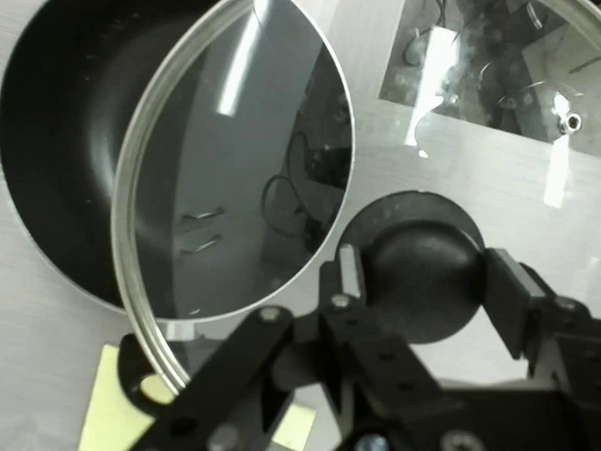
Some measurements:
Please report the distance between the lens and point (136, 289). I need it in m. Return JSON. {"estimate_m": 0.22}
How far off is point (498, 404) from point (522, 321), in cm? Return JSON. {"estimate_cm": 5}
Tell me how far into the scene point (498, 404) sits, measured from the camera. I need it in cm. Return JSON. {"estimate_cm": 9}
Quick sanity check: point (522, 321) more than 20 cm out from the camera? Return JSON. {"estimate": false}
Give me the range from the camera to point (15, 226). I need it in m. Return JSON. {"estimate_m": 0.46}
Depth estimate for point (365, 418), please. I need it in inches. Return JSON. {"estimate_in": 4}
